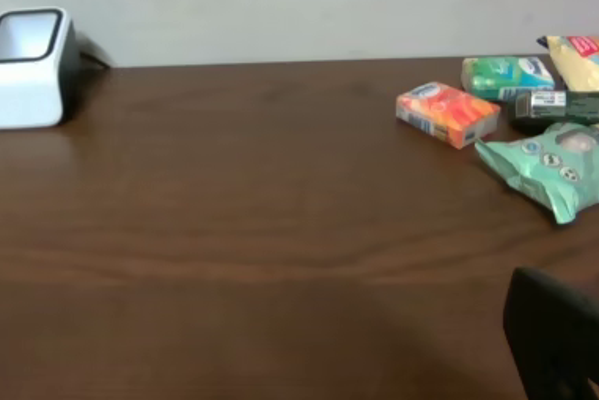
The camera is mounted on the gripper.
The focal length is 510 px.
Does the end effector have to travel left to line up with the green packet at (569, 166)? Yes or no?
no

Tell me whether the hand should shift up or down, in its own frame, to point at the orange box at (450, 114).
Down.

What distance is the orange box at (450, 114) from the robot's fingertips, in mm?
approx 384mm

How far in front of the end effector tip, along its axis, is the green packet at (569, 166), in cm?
24.4cm.

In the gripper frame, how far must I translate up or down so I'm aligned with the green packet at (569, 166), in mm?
Down 91mm.

